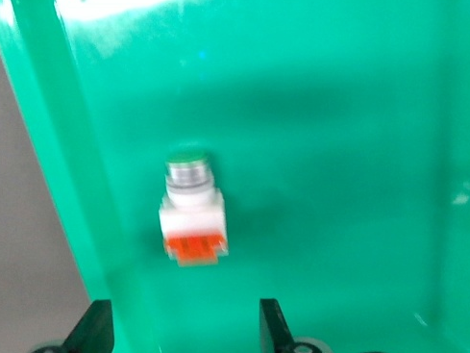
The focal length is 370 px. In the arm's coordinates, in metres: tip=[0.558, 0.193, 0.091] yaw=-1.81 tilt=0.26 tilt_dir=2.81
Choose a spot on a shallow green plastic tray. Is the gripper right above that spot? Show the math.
Shallow green plastic tray: at (342, 87)
Going straight down, the gripper lands at: (194, 260)
Error right in the picture ≈ 0.088 m
Error up in the picture ≈ 0.096 m
Picture right, in the arm's axes = (cos(yaw), sin(yaw)) = (cos(-1.81), sin(-1.81)) = (-0.237, -0.972)
Picture up, in the arm's axes = (-sin(yaw), cos(yaw)) = (0.972, -0.237)
Move = error right × picture right + error up × picture up = 0.088 × (-0.237, -0.972) + 0.096 × (0.972, -0.237) = (0.072, -0.108) m
Target = tip + move = (0.558, 0.193) + (0.072, -0.108) = (0.630, 0.085) m
Length of the move = √(0.072² + (-0.108)²) = 0.130 m
Lined up (within 0.02 m)? 0.130 ≥ 0.02, so no
